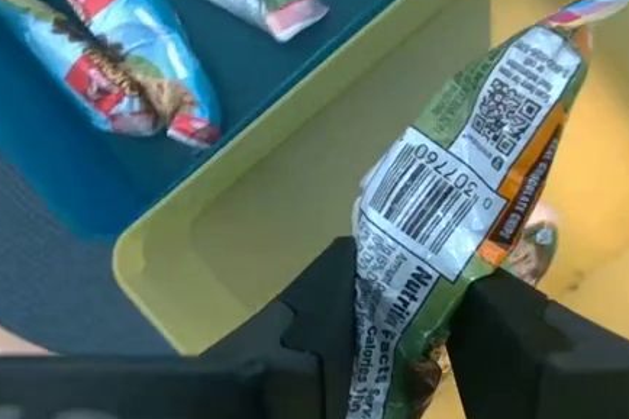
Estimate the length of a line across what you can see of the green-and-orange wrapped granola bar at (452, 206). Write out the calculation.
True size ~ 3.1 cm
Endpoints: (369, 170), (521, 236)
Size in pixels = sqrt((521 - 369)**2 + (236 - 170)**2) = 166 px
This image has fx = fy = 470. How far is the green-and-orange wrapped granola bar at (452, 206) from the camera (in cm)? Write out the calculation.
Depth = focal length * true size / size in pixels = 470 * 3.1 / 166 = 8.8 cm
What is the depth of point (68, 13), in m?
0.256
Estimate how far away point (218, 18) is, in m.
0.268
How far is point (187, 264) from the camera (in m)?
0.257
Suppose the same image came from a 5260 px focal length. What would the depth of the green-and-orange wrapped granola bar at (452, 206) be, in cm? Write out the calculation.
Depth = focal length * true size / size in pixels = 5260 * 3.1 / 166 = 98.2 cm
